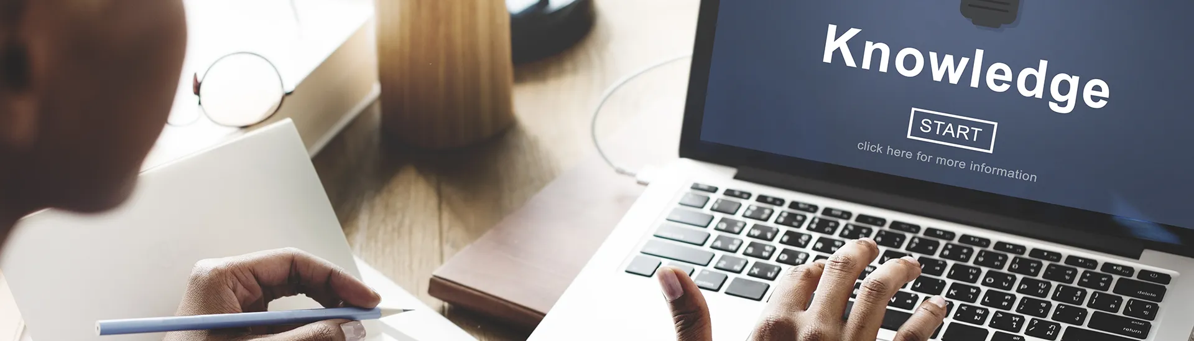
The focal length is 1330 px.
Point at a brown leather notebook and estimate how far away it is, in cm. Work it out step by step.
Location: (537, 247)
Opposite edges: (461, 307), (628, 177)
Size in pixels = sqrt((628 - 461)^2 + (307 - 177)^2) = 212 px
Real size ≈ 13.4 cm
Distance from the camera = focal length * real size / size in pixels = 1330 * 13.4 / 212 = 84.1 cm
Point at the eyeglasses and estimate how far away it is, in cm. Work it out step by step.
Location: (240, 90)
Opposite edges: (194, 94), (284, 85)
Size in pixels = sqrt((284 - 194)^2 + (94 - 85)^2) = 90 px
Real size ≈ 5.8 cm
Distance from the camera = focal length * real size / size in pixels = 1330 * 5.8 / 90 = 85.7 cm
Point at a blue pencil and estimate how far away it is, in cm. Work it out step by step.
Location: (237, 320)
Opposite edges: (96, 326), (408, 310)
Size in pixels = sqrt((408 - 96)^2 + (326 - 310)^2) = 312 px
Real size ≈ 15.7 cm
Distance from the camera = focal length * real size / size in pixels = 1330 * 15.7 / 312 = 66.9 cm
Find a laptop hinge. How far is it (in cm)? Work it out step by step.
Location: (946, 211)
Opposite edges: (738, 171), (1143, 250)
Size in pixels = sqrt((1143 - 738)^2 + (250 - 171)^2) = 413 px
Real size ≈ 24.5 cm
Distance from the camera = focal length * real size / size in pixels = 1330 * 24.5 / 413 = 78.9 cm
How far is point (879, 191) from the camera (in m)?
0.812
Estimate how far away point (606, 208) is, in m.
0.899
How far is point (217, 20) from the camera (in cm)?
88.5
